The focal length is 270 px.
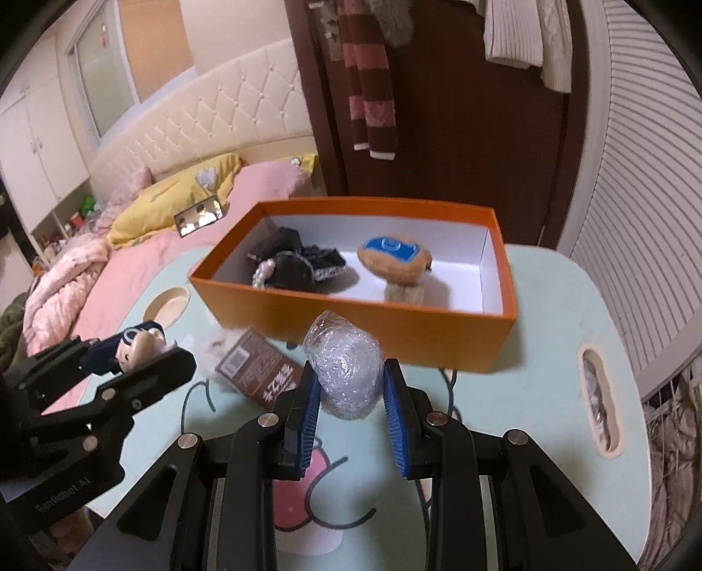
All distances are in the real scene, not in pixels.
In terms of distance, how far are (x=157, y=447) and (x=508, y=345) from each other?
0.31 metres

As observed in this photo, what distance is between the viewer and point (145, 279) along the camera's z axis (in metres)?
0.54

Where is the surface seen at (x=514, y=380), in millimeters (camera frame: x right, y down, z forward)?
(125, 62, 170)

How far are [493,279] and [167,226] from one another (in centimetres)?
87.0

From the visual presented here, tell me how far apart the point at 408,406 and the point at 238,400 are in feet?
0.51

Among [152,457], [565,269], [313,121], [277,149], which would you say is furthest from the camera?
[277,149]

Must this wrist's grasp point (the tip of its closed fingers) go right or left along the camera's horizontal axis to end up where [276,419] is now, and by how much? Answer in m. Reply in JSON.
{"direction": "left", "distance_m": 0.025}

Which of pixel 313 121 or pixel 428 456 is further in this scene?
pixel 313 121

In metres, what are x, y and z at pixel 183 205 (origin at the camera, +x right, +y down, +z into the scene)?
(-0.479, -0.268, 0.636)

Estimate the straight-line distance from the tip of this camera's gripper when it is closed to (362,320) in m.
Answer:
0.04

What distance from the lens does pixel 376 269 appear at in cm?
19.8

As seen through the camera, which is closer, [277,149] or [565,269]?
[565,269]

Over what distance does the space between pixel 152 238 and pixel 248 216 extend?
0.71m

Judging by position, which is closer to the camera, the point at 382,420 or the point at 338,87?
the point at 382,420

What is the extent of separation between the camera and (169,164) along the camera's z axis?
36.23 inches

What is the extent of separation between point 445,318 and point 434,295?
3.81 inches

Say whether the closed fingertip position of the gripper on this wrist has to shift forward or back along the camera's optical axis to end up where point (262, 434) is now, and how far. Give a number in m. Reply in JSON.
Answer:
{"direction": "back", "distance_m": 0.058}

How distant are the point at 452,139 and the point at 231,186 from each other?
26.24 inches

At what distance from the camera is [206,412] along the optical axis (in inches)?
7.24

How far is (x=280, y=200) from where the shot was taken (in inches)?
10.52

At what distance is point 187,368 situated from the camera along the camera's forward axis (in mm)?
111

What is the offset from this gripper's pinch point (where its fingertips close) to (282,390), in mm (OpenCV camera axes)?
(-47, 25, 42)

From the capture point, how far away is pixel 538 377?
16.6 cm

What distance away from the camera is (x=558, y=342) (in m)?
0.18

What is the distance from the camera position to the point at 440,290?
0.24m

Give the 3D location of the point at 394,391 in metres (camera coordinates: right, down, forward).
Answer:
(0.016, 0.034, 0.094)

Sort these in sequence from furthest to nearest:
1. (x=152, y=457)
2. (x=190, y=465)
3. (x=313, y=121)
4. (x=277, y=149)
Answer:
1. (x=277, y=149)
2. (x=313, y=121)
3. (x=152, y=457)
4. (x=190, y=465)
